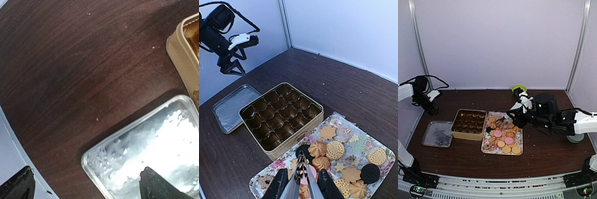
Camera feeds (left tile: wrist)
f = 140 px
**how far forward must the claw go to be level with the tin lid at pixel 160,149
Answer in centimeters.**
around 7 centimeters

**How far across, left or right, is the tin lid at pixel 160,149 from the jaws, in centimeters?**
right by 11 centimeters

